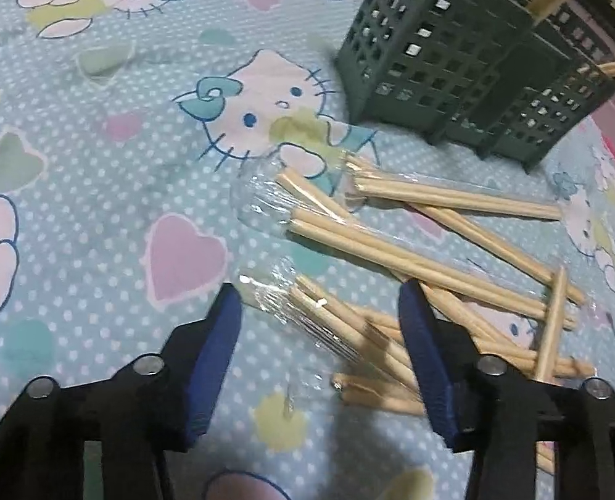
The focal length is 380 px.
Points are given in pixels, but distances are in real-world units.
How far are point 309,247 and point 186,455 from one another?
3.70 inches

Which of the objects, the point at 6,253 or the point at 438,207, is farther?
the point at 438,207

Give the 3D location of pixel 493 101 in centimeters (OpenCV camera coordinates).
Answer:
(12.0, -9.2, 21.0)

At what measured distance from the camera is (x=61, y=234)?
0.386ft

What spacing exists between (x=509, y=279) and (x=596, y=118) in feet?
1.992

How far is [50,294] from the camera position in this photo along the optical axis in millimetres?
108

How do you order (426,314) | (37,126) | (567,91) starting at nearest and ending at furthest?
(426,314), (37,126), (567,91)

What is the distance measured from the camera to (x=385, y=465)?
0.408 feet

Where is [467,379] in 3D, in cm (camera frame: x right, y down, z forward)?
(3.5, 3.0, 7.6)

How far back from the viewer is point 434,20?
0.495ft

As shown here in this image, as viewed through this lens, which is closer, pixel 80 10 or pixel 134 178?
pixel 134 178

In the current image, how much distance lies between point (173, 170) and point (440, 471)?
16.6cm

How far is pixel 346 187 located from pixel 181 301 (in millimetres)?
96

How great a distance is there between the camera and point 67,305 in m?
0.109

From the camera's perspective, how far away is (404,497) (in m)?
0.120

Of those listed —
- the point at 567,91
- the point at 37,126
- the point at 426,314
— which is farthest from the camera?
the point at 567,91

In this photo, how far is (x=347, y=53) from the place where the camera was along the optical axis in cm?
22.0

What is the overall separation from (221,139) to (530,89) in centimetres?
18.9

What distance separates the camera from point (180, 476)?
9.9 centimetres

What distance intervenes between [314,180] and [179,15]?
14.5 cm

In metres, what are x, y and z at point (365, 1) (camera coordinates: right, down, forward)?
(0.036, -0.153, 0.198)

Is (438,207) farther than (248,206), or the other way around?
(438,207)

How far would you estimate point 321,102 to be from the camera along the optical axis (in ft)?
0.671
